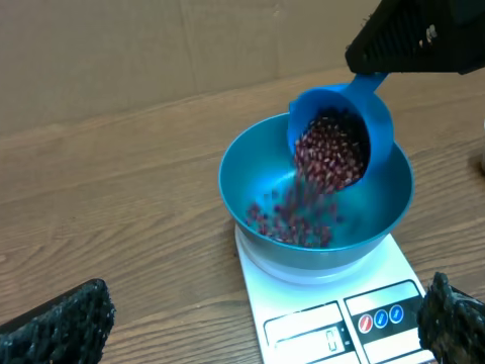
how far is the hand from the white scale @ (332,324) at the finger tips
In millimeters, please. 208
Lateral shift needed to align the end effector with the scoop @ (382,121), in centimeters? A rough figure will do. right 8
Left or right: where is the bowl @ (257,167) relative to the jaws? left
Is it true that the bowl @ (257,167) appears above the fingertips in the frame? yes
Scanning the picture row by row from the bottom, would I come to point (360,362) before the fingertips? yes
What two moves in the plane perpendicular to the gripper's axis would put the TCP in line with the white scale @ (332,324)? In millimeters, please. right 52; down 158
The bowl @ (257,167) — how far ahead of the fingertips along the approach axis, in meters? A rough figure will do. 0.25
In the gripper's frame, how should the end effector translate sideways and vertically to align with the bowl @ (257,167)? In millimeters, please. left 16; down 67
